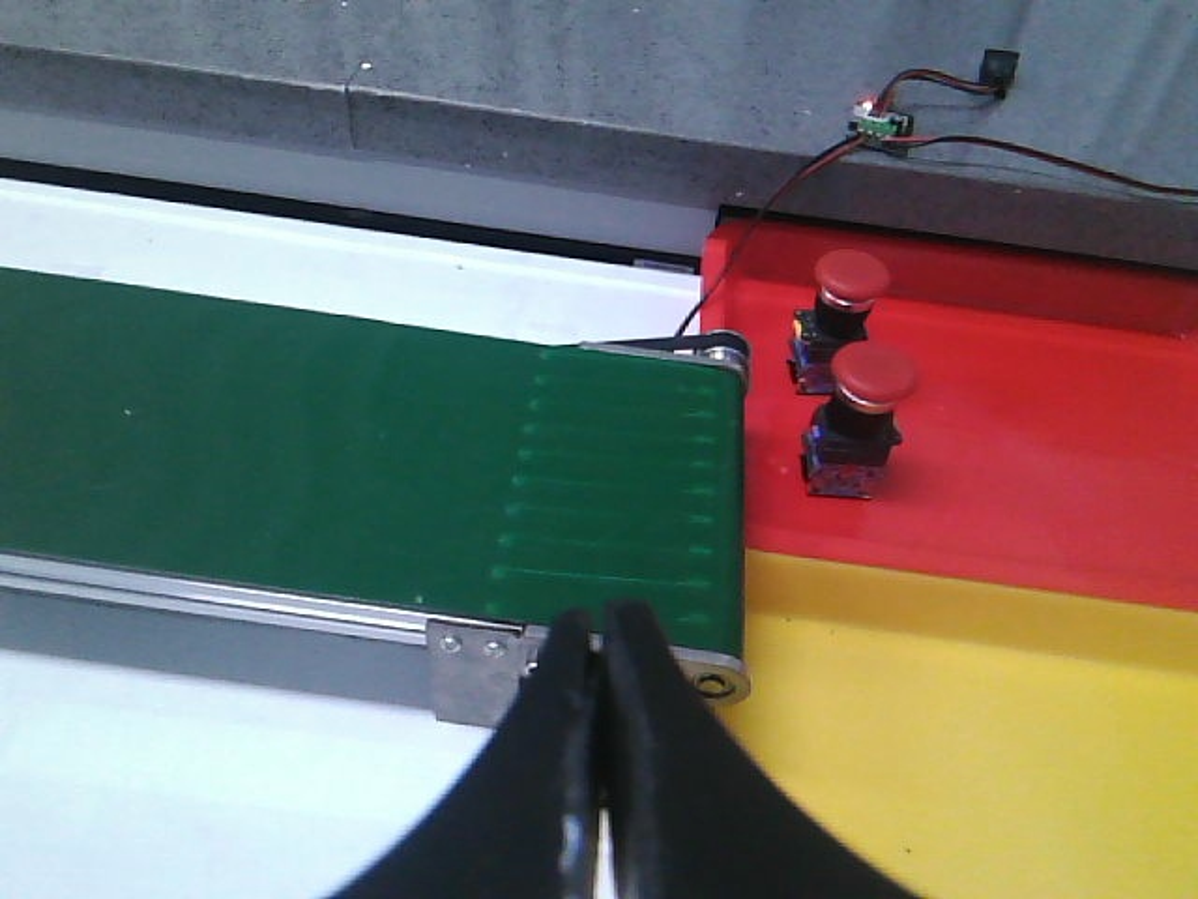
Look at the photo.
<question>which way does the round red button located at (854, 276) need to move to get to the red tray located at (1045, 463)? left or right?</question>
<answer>Right</answer>
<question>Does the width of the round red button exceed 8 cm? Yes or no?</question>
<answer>No</answer>
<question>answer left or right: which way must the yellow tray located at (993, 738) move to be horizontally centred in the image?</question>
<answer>Left</answer>
